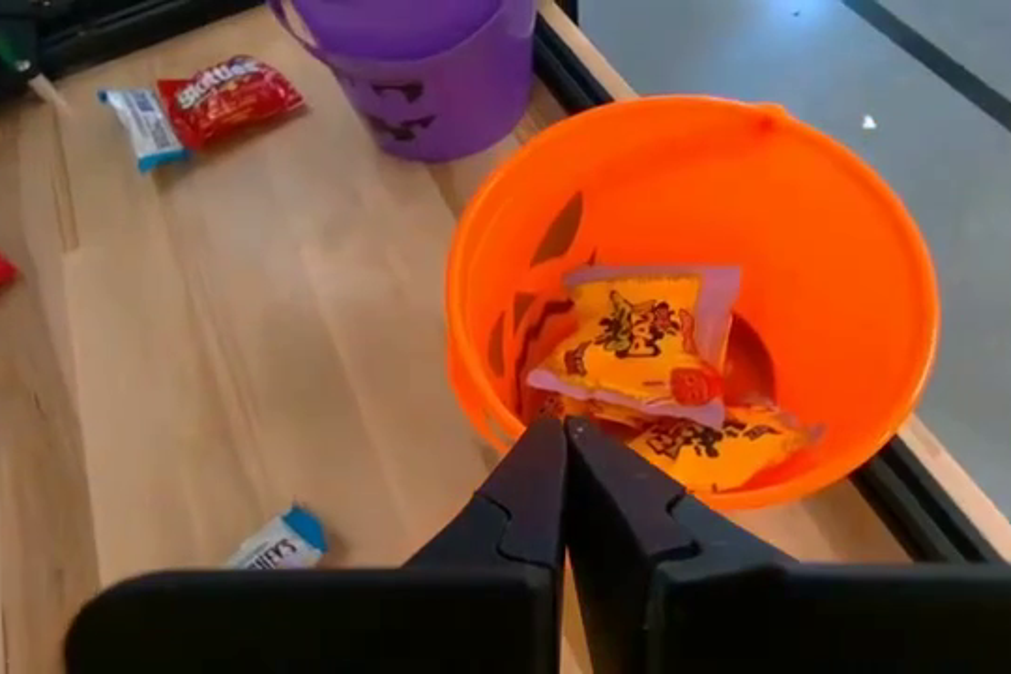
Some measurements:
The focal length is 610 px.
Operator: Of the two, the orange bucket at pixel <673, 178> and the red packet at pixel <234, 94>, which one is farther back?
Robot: The red packet.
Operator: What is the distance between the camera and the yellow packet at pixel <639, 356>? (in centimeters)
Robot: Approx. 23.8 cm.
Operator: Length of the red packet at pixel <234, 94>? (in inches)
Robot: Approx. 3.0 in.
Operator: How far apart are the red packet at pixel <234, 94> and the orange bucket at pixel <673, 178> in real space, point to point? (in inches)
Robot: Approx. 12.1 in.
